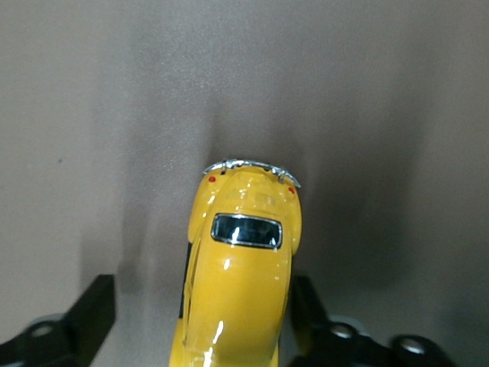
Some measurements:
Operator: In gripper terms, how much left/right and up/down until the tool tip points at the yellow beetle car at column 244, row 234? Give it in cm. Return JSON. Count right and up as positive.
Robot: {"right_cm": 2, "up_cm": 4}
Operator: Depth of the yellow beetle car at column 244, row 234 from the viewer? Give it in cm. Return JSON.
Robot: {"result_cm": 12}
